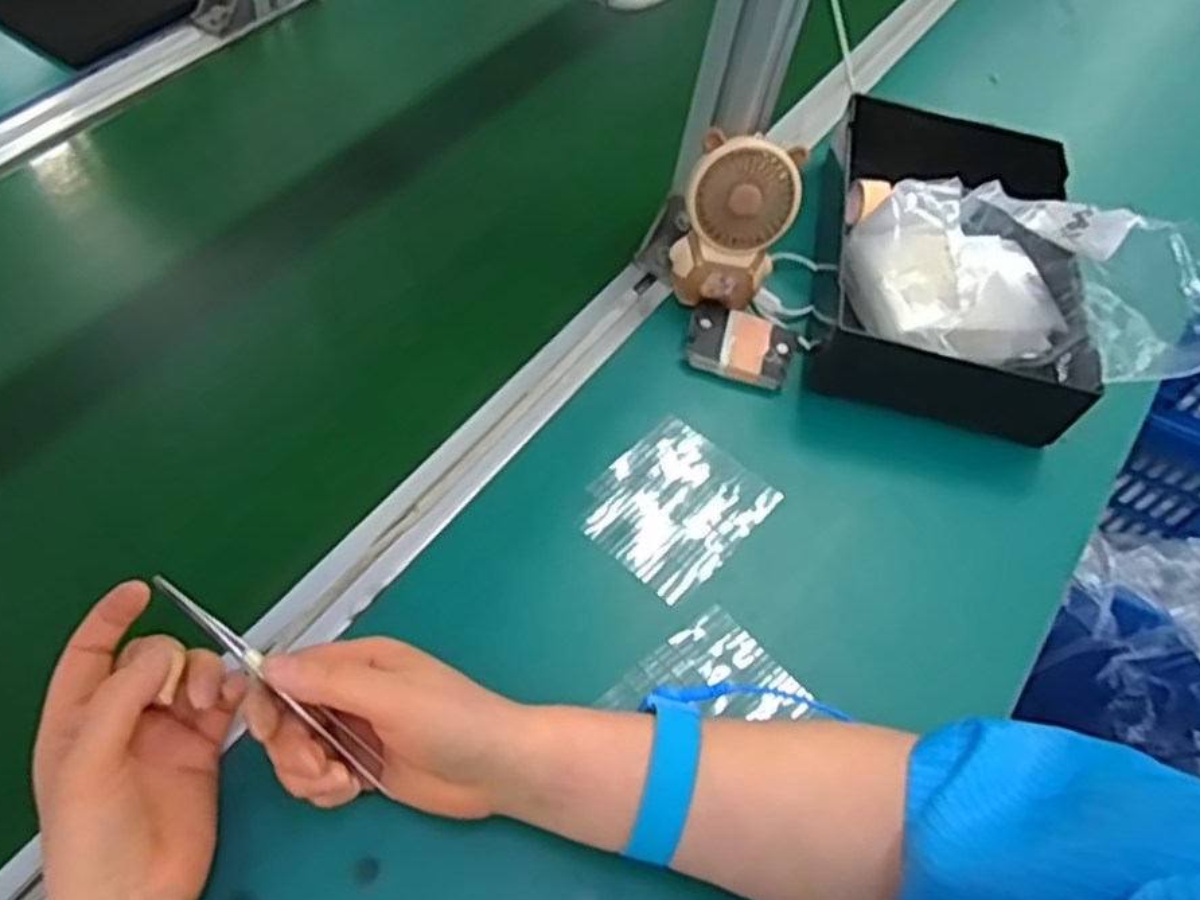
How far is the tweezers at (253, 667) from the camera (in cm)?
38.2
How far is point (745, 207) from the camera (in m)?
0.558
